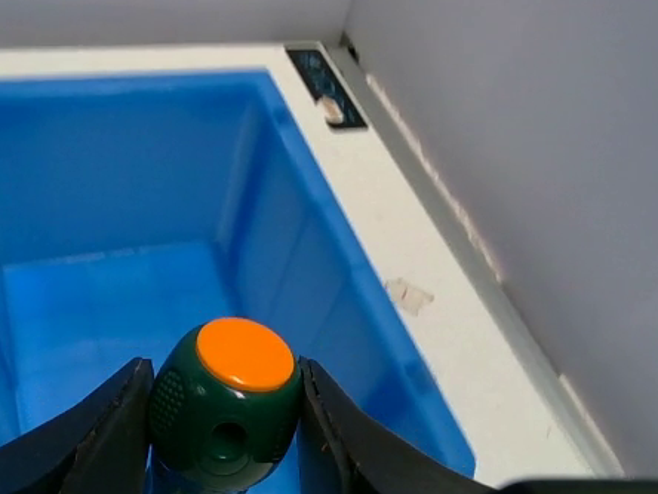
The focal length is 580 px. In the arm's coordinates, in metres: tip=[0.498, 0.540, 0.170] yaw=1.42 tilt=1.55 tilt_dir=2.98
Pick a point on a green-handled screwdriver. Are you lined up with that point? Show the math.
Green-handled screwdriver: pixel (224, 405)
Where the gripper would land if lowered straight down: (224, 374)
Error right in the picture ≈ -0.004 m
Error up in the picture ≈ -0.023 m
Picture right, in the arm's axes = (cos(yaw), sin(yaw)) = (cos(1.42), sin(1.42)) = (0.150, 0.989)
Picture up, in the arm's axes = (-sin(yaw), cos(yaw)) = (-0.989, 0.150)
Move = error right * picture right + error up * picture up = -0.004 * (0.150, 0.989) + (-0.023) * (-0.989, 0.150) = (0.022, -0.007) m
Goal = tip + move = (0.498, 0.540) + (0.022, -0.007) = (0.520, 0.533) m
Length of the move = sqrt(0.022^2 + (-0.007)^2) = 0.023 m
Lined up (within 0.02 m)? 0.023 >= 0.02, so no
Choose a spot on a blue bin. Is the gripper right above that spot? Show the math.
Blue bin: pixel (111, 212)
Where the gripper would land if lowered straight down: (224, 374)
Error right in the picture ≈ -0.049 m
Error up in the picture ≈ 0.152 m
Picture right, in the arm's axes = (cos(yaw), sin(yaw)) = (cos(1.42), sin(1.42)) = (0.150, 0.989)
Picture up, in the arm's axes = (-sin(yaw), cos(yaw)) = (-0.989, 0.150)
Move = error right * picture right + error up * picture up = -0.049 * (0.150, 0.989) + 0.152 * (-0.989, 0.150) = (-0.158, -0.026) m
Goal = tip + move = (0.498, 0.540) + (-0.158, -0.026) = (0.340, 0.514) m
Length of the move = sqrt((-0.158)^2 + (-0.026)^2) = 0.160 m
Lined up (within 0.02 m)? 0.160 >= 0.02, so no
